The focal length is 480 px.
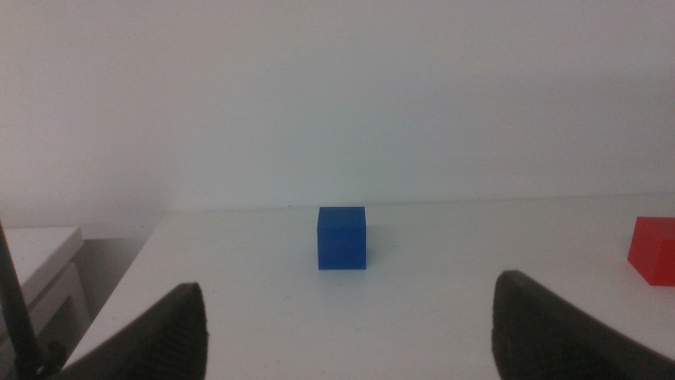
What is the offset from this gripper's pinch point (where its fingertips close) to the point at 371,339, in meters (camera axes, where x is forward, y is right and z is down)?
(0.287, 0.026, 0.096)

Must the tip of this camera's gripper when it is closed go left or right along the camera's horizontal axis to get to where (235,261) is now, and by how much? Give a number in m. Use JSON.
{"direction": "left", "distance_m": 0.116}

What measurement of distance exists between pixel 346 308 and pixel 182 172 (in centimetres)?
30.7

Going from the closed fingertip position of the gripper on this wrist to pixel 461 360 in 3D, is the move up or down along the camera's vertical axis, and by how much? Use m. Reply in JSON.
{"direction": "down", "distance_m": 0.104}

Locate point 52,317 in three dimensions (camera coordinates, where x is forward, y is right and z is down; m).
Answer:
(0.564, -0.334, 0.149)

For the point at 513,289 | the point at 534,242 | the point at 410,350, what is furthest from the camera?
the point at 534,242

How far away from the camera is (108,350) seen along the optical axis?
0.280ft

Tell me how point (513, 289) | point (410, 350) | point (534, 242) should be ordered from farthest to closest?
point (534, 242) → point (410, 350) → point (513, 289)

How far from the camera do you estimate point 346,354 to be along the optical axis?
0.39 meters

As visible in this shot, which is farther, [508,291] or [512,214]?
[512,214]

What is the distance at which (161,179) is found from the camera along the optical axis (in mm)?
630

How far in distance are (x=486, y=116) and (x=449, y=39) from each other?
0.354ft

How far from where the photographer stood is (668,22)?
563 millimetres

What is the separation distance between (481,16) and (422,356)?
39.0cm

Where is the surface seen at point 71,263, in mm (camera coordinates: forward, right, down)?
(594, -328, 91)

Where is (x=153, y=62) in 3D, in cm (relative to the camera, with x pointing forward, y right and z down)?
(57.2, -21.8, -15.2)

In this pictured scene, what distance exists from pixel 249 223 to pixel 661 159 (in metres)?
0.55

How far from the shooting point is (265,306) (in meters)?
0.45

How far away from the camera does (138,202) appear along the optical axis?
64.1 cm

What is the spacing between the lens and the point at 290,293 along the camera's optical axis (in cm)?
47.0

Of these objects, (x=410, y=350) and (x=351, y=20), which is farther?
(x=351, y=20)

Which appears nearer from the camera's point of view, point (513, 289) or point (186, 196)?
point (513, 289)

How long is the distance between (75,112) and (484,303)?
1.719 ft

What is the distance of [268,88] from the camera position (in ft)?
1.92

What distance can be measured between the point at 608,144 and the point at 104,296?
2.368ft

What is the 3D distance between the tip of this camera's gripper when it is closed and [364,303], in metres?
0.34

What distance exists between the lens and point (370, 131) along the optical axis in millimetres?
608
